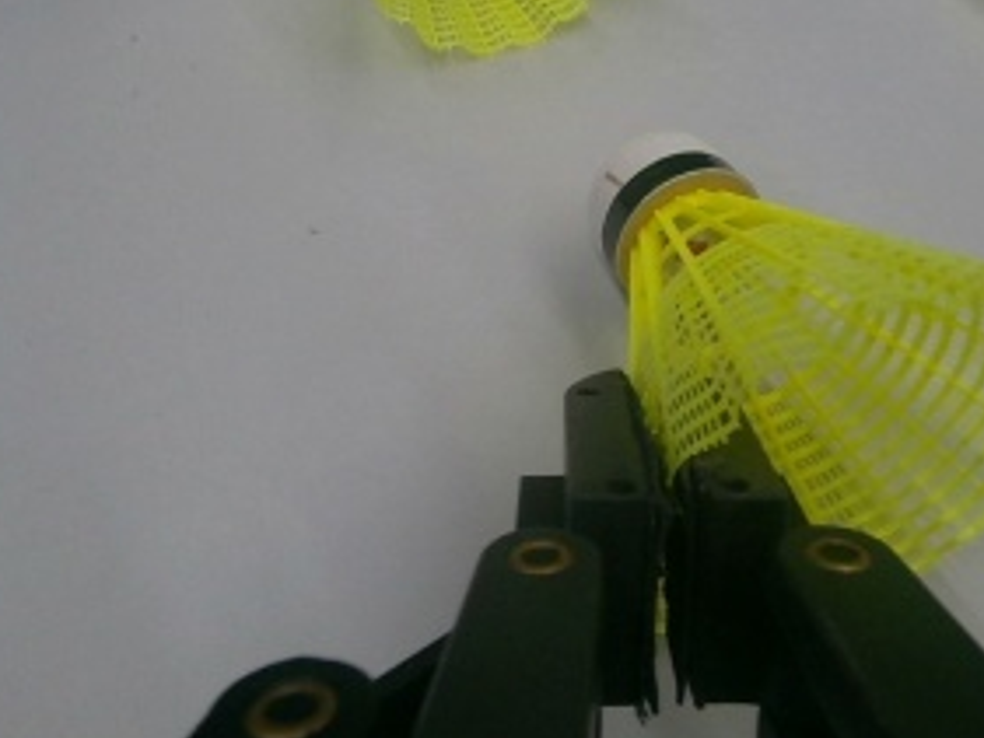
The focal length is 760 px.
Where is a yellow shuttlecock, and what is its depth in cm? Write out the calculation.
Position in the image: (481, 8)
Edges: (383, 10), (583, 10)
Apparent span = 583 - 383 = 200 px
Real span: about 4.6 cm
Distance from the camera = focal length * real span / apparent span = 760 * 4.6 / 200 = 17.5 cm
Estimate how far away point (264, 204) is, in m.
0.148
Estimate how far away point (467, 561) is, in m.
0.117
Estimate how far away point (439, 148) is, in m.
0.158
